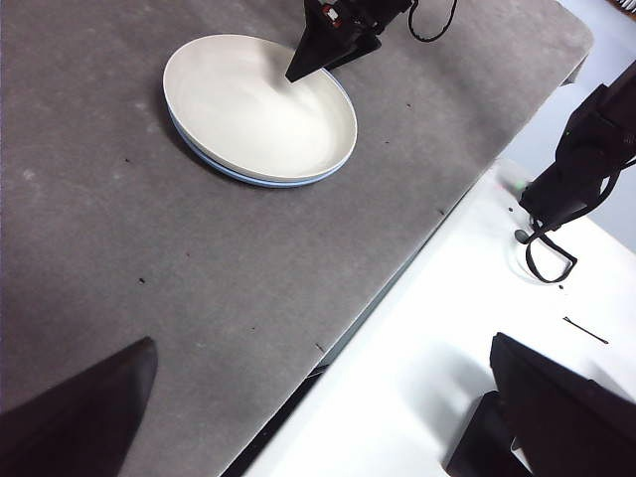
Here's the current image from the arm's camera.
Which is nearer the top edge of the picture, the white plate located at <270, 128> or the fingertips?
the white plate located at <270, 128>
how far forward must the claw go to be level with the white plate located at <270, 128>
0.389 meters
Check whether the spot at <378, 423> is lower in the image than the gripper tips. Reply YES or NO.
YES
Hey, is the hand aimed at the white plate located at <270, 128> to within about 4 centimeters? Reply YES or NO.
NO
